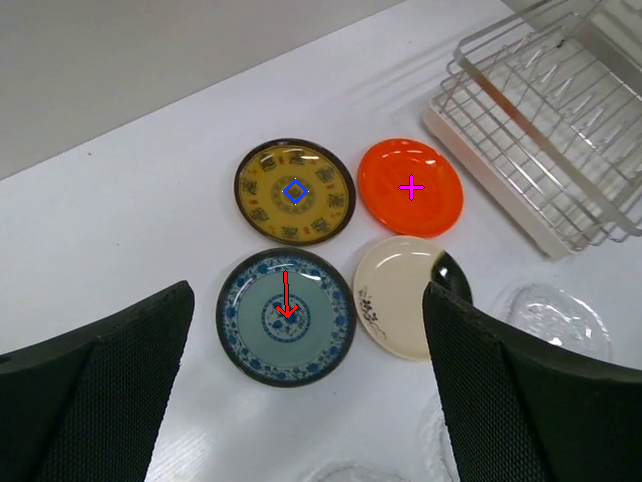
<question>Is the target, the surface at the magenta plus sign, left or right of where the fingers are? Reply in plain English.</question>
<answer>Relative to the gripper, the surface at the magenta plus sign is on the right.</answer>
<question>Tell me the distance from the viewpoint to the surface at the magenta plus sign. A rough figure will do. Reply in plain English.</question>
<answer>The camera sees the surface at the magenta plus sign at a depth of 21 inches.</answer>
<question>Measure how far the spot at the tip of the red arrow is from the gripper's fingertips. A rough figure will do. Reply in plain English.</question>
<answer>The distance separating the spot at the tip of the red arrow from the fingertips is 11 inches.</answer>
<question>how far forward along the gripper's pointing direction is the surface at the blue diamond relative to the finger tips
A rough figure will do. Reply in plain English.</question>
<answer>Looking down the gripper's axis, the fingertips are behind the surface at the blue diamond by 11 inches.</answer>
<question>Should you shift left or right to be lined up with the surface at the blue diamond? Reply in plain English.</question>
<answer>Relative to the gripper, the surface at the blue diamond is on the left.</answer>
